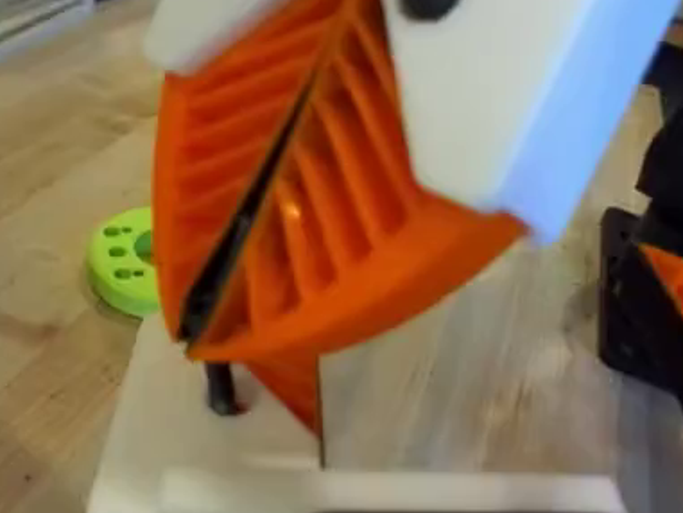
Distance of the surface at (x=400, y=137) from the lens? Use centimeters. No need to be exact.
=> About 12 cm.
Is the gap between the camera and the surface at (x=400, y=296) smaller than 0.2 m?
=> Yes.
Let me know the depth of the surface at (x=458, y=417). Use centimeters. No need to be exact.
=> About 36 cm.
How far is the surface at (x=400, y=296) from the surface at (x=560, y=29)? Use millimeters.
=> About 50 mm.
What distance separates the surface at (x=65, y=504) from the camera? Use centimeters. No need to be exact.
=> About 28 cm.
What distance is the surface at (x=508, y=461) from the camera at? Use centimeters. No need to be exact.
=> About 35 cm.
